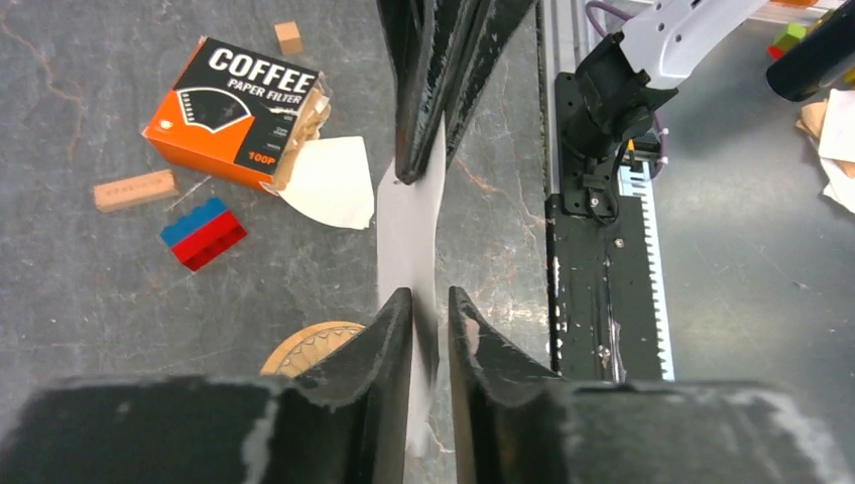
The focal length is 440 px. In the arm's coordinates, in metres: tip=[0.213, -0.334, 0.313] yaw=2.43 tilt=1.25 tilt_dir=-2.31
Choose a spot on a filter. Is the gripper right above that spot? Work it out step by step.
Filter: at (408, 222)
Spot straight below the gripper: (406, 370)
Gap right in the image ≈ -0.007 m
Gap up in the image ≈ 0.022 m
Image right, in the arm's axes = (cos(yaw), sin(yaw)) = (cos(2.43), sin(2.43)) = (-0.757, 0.653)
Image up, in the arm's axes = (-sin(yaw), cos(yaw)) = (-0.653, -0.757)
Move = gap right × image right + gap up × image up = -0.007 × (-0.757, 0.653) + 0.022 × (-0.653, -0.757) = (-0.009, -0.021) m
Goal = tip + move = (0.213, -0.334) + (-0.009, -0.021) = (0.204, -0.355) m
Length of the move = √((-0.009)² + (-0.021)²) = 0.023 m
Lined up (within 0.02 m)? 0.023 ≥ 0.02, so no
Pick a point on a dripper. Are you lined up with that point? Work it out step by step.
Dripper: at (302, 347)
Spot straight below the gripper: (406, 370)
Gap right in the image ≈ -0.082 m
Gap up in the image ≈ 0.009 m
Image right, in the arm's axes = (cos(yaw), sin(yaw)) = (cos(2.43), sin(2.43)) = (-0.757, 0.653)
Image up, in the arm's axes = (-sin(yaw), cos(yaw)) = (-0.653, -0.757)
Move = gap right × image right + gap up × image up = -0.082 × (-0.757, 0.653) + 0.009 × (-0.653, -0.757) = (0.056, -0.060) m
Goal = tip + move = (0.213, -0.334) + (0.056, -0.060) = (0.269, -0.394) m
Length of the move = √(0.056² + (-0.060)²) = 0.082 m
Lined up (within 0.02 m)? 0.082 ≥ 0.02, so no
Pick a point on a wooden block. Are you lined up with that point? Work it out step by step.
Wooden block: at (134, 190)
Spot straight below the gripper: (406, 370)
Gap right in the image ≈ -0.279 m
Gap up in the image ≈ 0.174 m
Image right, in the arm's axes = (cos(yaw), sin(yaw)) = (cos(2.43), sin(2.43)) = (-0.757, 0.653)
Image up, in the arm's axes = (-sin(yaw), cos(yaw)) = (-0.653, -0.757)
Move = gap right × image right + gap up × image up = -0.279 × (-0.757, 0.653) + 0.174 × (-0.653, -0.757) = (0.098, -0.314) m
Goal = tip + move = (0.213, -0.334) + (0.098, -0.314) = (0.311, -0.648) m
Length of the move = √(0.098² + (-0.314)²) = 0.329 m
Lined up (within 0.02 m)? 0.329 ≥ 0.02, so no
